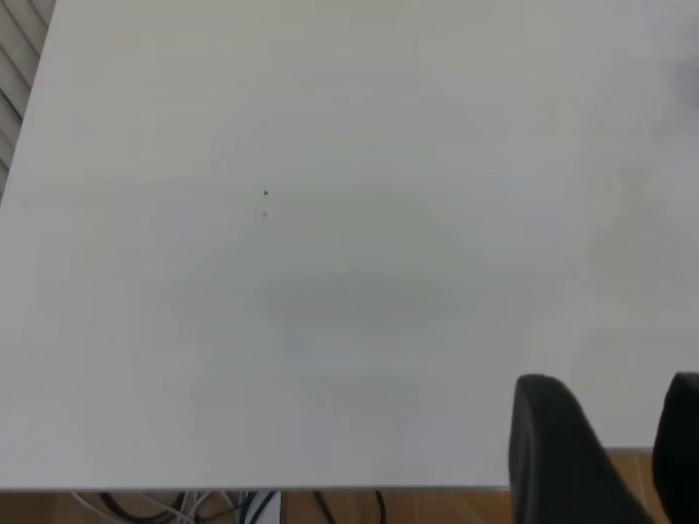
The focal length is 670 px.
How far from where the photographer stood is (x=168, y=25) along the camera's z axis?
0.64 meters

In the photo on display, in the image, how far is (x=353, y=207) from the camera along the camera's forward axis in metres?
0.55

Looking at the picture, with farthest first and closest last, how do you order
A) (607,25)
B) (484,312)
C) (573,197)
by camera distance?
(607,25) > (573,197) > (484,312)

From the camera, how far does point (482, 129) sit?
58.1 centimetres

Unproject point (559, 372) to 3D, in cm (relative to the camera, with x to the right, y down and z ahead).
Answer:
(14.5, 7.4, 48.2)

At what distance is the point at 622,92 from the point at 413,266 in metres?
0.26

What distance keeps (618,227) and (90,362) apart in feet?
1.37

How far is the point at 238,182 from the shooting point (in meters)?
0.56

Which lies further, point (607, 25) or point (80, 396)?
point (607, 25)

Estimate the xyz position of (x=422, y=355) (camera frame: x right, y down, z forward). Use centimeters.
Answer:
(4.8, 6.3, 49.0)

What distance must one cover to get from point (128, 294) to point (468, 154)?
0.30 meters

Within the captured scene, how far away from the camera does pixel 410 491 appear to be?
448 mm

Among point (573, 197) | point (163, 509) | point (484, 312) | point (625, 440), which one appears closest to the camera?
point (625, 440)

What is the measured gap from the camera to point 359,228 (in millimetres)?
540

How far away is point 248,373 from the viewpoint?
1.596 feet

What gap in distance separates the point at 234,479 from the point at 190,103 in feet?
1.09

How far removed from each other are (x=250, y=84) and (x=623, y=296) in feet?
1.20

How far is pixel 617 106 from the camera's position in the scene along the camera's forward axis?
59.0 centimetres

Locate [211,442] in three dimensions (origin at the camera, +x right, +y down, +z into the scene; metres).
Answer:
(-0.101, 0.120, 0.465)

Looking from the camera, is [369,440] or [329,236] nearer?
[369,440]

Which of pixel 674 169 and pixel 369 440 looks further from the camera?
pixel 674 169

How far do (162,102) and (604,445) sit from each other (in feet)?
1.50

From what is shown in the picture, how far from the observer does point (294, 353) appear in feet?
1.62
